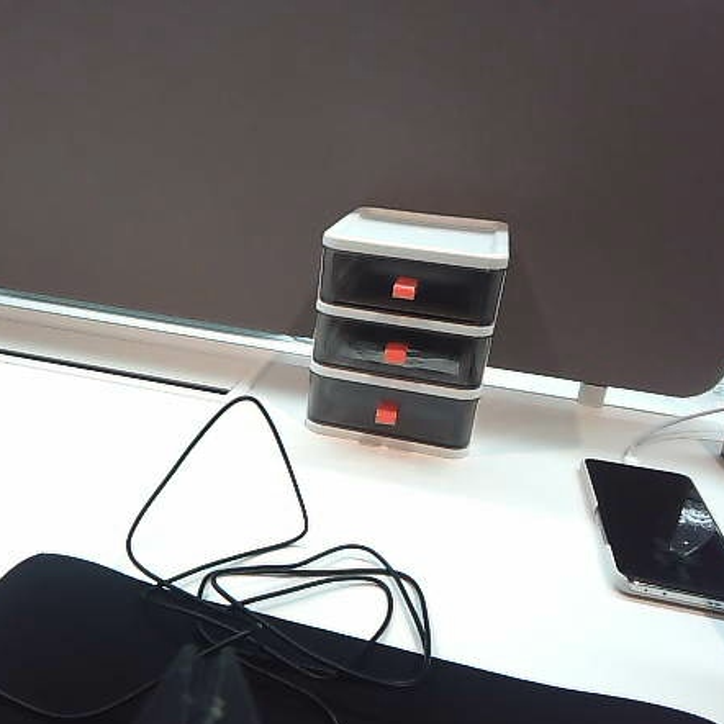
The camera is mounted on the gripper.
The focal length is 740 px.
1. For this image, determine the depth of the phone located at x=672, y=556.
~0.450m
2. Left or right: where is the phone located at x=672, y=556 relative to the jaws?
Right
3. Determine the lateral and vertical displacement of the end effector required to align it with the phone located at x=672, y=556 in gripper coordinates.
Right: 0.239m, then down: 0.239m
